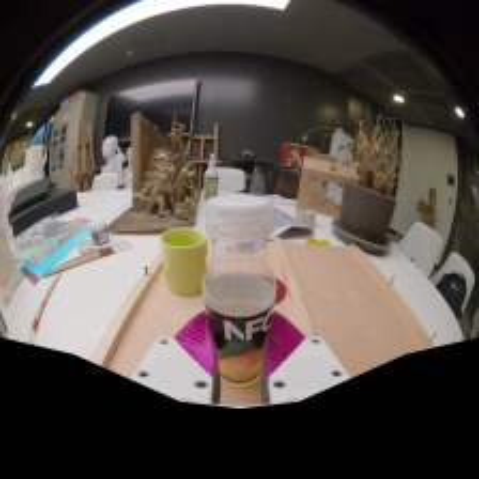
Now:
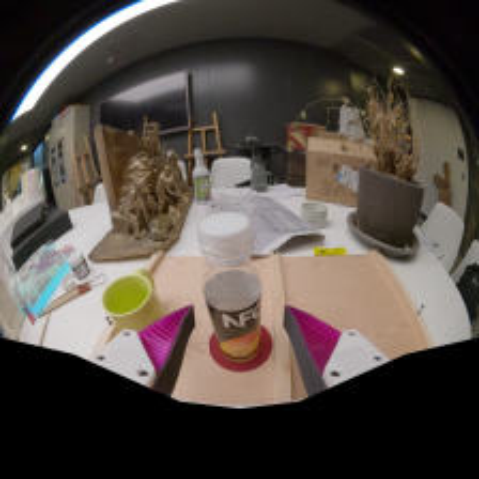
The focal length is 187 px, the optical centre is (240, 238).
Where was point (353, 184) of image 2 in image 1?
[338, 199]
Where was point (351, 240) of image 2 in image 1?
[334, 237]
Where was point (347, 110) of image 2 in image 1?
[340, 135]
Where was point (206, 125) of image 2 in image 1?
[206, 134]
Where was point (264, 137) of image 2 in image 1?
[259, 153]
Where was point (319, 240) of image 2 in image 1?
[309, 234]
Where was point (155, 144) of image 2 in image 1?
[177, 142]
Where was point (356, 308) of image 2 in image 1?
[340, 276]
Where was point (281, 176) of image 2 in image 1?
[271, 190]
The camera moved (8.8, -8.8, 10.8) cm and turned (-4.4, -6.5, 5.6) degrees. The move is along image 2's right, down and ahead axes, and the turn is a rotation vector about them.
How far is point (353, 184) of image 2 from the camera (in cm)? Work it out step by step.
In image 1: (338, 199)
Lens distortion: too large to triangulate
Estimated depth ≈ 63.2 cm
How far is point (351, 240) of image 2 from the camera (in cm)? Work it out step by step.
In image 1: (334, 237)
Lens distortion: too large to triangulate
Estimated depth ≈ 45.9 cm
